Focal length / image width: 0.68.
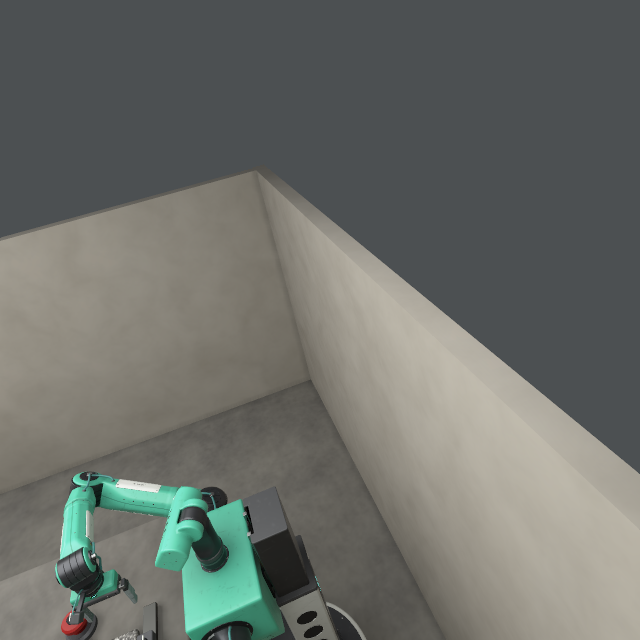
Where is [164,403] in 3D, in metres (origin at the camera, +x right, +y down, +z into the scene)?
(-1.154, 0.620, 3.297)

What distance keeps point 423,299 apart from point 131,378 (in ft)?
8.438

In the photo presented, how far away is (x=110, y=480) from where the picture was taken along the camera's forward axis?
4.772 feet

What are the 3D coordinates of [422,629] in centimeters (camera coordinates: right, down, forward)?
(46.5, 140.3, 201.4)

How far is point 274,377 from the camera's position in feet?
11.501

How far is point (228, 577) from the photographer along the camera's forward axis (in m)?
1.181

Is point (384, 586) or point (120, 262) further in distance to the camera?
point (120, 262)

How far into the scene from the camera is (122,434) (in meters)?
3.306

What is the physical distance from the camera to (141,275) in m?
2.805

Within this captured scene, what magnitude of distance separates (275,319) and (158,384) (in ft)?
3.159

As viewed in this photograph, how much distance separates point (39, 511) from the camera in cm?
301.1

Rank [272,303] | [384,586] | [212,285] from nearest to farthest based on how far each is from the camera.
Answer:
1. [384,586]
2. [212,285]
3. [272,303]

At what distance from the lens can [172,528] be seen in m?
1.102

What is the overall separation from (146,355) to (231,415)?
2.647ft

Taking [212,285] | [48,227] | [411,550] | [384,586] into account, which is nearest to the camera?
[411,550]

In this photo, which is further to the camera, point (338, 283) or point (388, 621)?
point (388, 621)

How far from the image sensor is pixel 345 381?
7.279 ft

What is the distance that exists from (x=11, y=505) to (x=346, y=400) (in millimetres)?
2562

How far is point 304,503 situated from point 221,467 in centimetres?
68.7

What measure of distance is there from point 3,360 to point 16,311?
1.180ft

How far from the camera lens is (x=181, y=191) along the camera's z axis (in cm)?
264.8

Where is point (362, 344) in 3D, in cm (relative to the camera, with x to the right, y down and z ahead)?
(15.8, 9.1, 165.1)

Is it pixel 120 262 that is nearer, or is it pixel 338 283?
pixel 338 283
